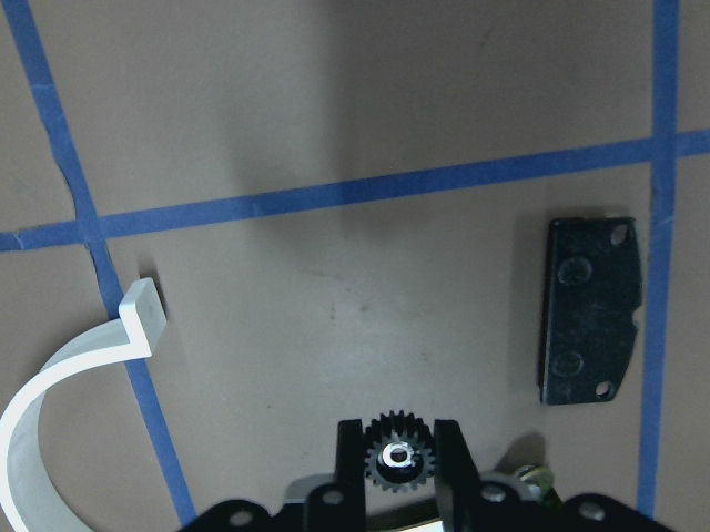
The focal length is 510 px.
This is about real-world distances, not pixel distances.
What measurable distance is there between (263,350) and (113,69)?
0.433 ft

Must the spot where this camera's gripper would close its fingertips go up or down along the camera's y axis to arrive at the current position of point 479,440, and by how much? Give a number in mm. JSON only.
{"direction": "down", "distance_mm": 29}

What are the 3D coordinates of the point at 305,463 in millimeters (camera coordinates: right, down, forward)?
(-27, 100, 262)

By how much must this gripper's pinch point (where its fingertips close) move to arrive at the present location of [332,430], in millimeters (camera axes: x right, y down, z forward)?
(-25, 23, 95)

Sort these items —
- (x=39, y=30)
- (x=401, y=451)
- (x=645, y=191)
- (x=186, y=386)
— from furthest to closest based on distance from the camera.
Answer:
(x=186, y=386) > (x=645, y=191) > (x=39, y=30) > (x=401, y=451)

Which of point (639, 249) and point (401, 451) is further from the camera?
point (639, 249)

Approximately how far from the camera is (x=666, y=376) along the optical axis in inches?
9.74

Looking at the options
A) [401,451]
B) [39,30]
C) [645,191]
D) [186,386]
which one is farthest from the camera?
[186,386]

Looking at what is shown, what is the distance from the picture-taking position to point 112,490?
0.27 m

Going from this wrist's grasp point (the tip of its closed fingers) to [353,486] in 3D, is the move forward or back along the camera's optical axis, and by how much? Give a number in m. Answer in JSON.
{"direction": "back", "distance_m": 0.043}

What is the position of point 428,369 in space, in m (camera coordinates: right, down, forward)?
(0.034, 0.048, 0.244)

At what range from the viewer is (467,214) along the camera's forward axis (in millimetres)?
219

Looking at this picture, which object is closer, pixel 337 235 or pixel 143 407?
pixel 337 235

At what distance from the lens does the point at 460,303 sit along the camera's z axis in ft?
0.76

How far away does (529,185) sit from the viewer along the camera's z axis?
0.21 m

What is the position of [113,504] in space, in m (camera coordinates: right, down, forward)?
(-0.128, 0.124, 0.269)

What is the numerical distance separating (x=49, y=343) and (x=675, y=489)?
0.32 m

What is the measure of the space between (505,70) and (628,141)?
0.06 m

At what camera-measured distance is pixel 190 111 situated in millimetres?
202

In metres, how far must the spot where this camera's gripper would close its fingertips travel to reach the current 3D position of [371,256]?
0.09

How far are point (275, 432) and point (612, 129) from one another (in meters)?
0.20

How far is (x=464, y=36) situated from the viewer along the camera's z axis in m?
0.20

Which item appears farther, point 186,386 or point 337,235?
point 186,386

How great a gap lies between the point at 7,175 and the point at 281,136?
0.374 ft

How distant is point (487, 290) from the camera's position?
0.23m

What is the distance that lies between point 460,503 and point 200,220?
0.512ft

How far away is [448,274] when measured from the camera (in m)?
0.23
